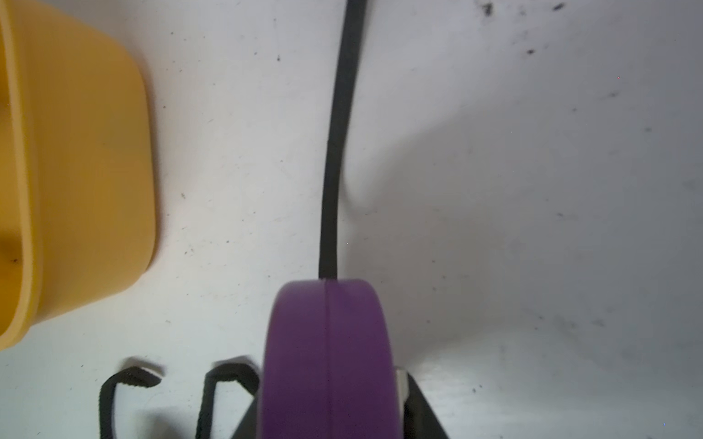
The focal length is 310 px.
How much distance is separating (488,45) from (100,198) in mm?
176

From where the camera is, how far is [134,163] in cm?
15.6

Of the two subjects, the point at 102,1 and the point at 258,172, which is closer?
the point at 258,172

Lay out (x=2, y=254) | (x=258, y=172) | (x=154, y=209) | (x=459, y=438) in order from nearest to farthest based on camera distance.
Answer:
(x=459, y=438), (x=258, y=172), (x=154, y=209), (x=2, y=254)

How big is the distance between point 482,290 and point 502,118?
5.8cm

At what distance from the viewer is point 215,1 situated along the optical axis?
0.151m

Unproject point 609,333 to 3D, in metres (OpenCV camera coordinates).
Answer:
(0.083, 0.034, 0.106)

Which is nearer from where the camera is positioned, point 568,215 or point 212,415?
point 568,215

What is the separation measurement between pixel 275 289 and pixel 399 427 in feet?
0.320

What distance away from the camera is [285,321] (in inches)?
2.92

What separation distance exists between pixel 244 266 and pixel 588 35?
160mm

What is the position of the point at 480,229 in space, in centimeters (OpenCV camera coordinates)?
(4.7, 0.3, 11.6)

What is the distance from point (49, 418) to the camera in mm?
240

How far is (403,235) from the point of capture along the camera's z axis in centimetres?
12.6

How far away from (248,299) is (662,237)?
0.161m

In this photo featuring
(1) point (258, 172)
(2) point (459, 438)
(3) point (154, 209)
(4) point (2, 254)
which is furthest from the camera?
(4) point (2, 254)

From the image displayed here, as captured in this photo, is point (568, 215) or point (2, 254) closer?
point (568, 215)

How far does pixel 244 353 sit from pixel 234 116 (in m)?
0.115

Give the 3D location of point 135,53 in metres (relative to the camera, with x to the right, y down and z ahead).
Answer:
(-0.128, -0.092, 0.173)

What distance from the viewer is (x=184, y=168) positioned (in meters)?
0.165

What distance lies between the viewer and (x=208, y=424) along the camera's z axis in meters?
0.171

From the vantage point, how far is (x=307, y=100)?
5.40 inches

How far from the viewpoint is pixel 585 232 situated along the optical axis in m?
0.106
